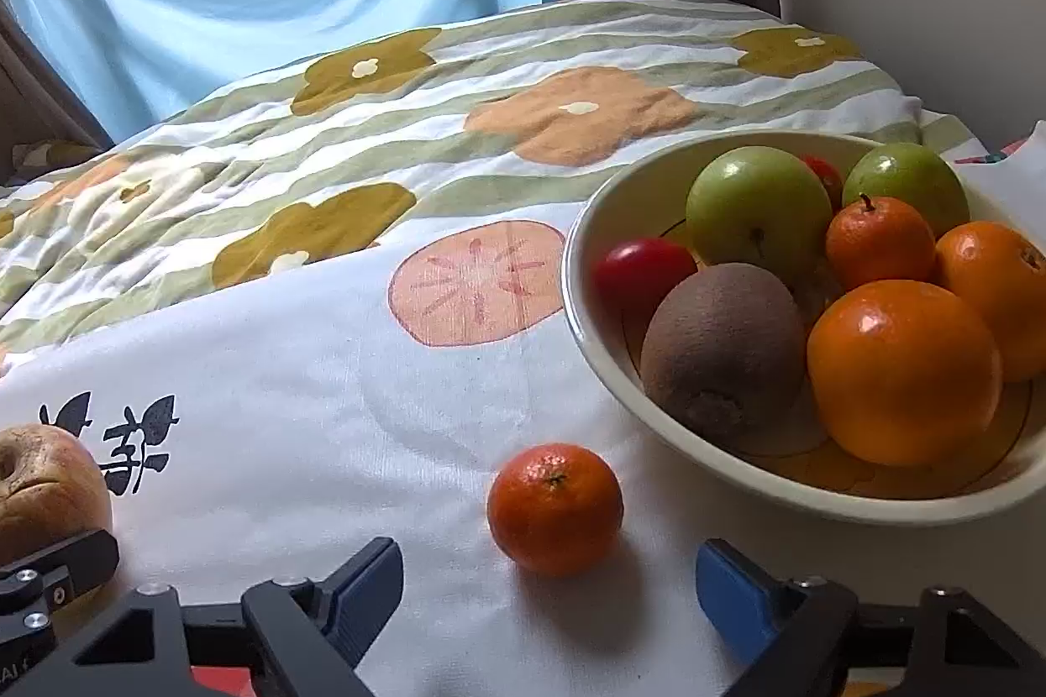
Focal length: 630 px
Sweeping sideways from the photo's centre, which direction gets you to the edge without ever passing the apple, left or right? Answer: right
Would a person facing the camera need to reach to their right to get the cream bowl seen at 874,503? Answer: no
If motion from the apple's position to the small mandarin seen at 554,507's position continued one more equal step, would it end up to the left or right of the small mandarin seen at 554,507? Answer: right
